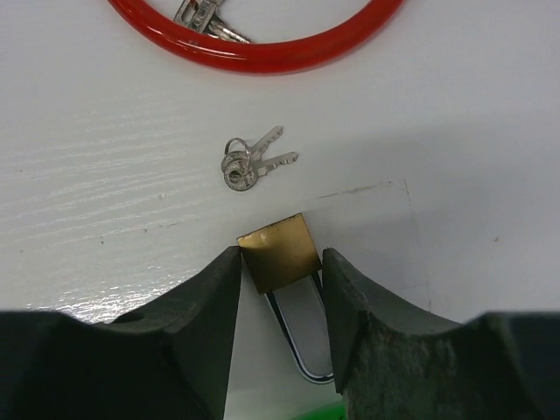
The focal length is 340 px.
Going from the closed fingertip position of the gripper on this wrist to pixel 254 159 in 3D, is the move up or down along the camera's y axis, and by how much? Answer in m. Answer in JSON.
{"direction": "up", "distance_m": 0.043}

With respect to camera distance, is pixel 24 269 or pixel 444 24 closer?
pixel 24 269

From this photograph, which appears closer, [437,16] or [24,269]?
[24,269]

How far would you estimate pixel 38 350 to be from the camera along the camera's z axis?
0.106ft

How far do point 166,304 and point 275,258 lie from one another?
0.064 meters

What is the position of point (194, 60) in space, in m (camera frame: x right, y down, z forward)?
(-0.040, -0.069, 0.154)

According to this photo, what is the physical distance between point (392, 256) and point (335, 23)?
0.115 meters

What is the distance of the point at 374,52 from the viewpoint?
16.5cm

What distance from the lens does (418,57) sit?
166 millimetres

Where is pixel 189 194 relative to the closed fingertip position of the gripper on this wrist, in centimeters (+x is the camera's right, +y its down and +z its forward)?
(-4.1, -2.7, 0.3)

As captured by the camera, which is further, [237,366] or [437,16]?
[437,16]

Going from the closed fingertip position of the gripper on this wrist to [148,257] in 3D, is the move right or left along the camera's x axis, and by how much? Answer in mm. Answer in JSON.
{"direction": "left", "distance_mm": 58}

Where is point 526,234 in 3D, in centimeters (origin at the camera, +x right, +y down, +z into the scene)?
(11.6, 1.0, 16.2)

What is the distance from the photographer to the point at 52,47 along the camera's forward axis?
0.154m

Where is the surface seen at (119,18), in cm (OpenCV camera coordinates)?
(-7.6, -9.1, 15.7)

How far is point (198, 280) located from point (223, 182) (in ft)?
0.203

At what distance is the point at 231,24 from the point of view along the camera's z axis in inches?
6.31

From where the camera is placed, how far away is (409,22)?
16.7 cm

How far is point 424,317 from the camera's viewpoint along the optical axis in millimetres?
75

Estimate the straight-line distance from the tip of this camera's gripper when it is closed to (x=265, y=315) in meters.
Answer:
0.027

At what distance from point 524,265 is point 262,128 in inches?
5.51

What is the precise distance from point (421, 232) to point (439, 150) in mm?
41

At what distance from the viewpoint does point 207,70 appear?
158 millimetres

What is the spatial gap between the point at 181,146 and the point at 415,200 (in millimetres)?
110

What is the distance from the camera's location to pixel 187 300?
3.46 inches
